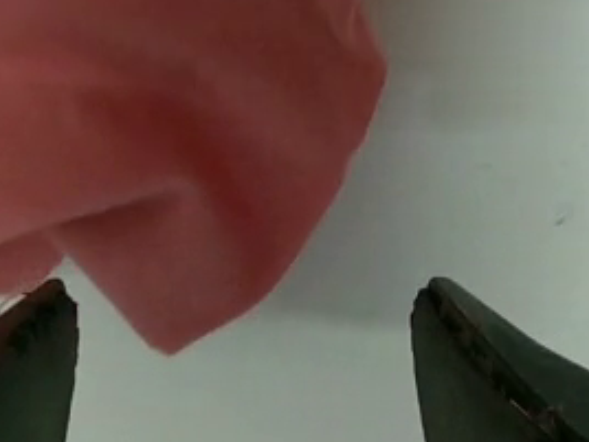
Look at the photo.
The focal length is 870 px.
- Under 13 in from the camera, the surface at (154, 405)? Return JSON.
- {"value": true}
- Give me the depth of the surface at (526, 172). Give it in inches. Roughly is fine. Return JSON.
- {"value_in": 7}
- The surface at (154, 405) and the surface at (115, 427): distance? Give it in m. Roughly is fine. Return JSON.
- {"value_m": 0.02}
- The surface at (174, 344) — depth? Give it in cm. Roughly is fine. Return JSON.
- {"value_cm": 20}
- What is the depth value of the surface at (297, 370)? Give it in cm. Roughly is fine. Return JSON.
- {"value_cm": 22}
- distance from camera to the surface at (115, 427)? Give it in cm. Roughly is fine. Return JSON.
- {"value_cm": 25}
